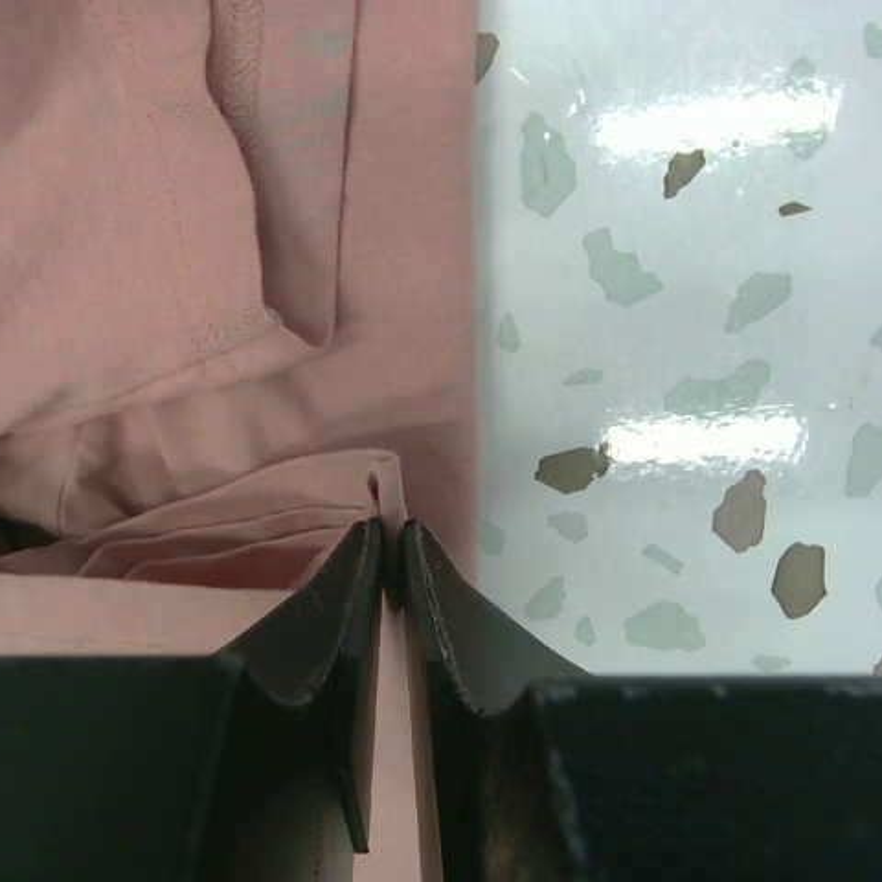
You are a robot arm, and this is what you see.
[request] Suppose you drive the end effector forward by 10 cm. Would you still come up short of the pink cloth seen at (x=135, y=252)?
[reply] no
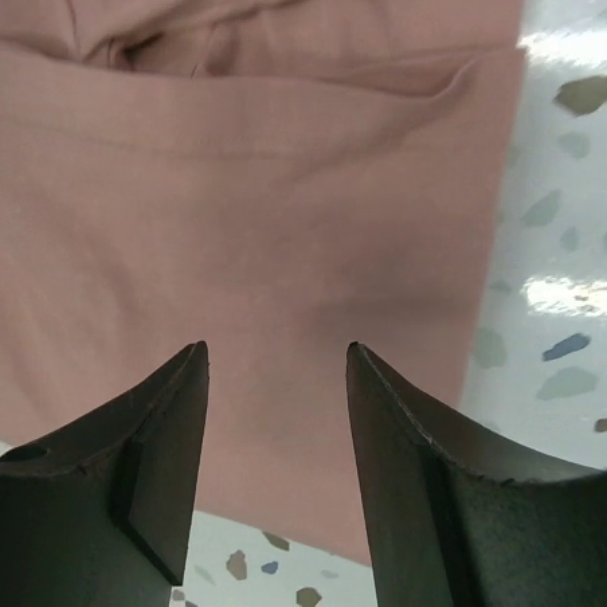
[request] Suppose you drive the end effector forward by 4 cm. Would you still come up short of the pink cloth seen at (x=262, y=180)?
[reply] yes
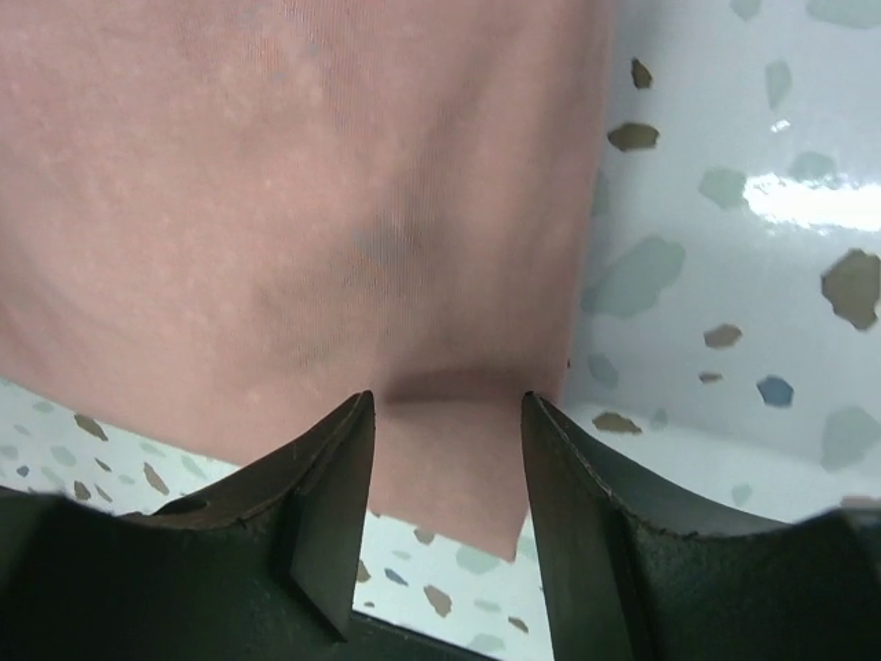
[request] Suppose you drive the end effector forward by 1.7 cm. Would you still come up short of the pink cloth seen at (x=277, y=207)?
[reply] yes
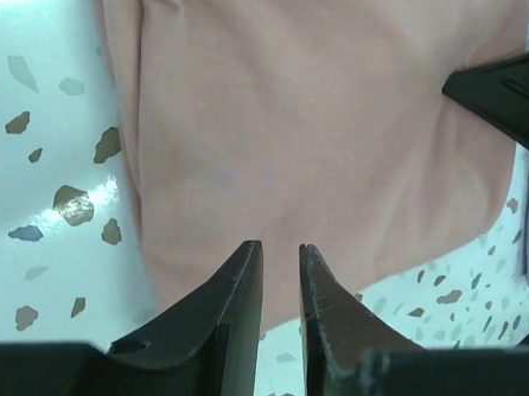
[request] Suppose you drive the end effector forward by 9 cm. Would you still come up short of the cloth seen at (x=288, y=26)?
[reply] yes
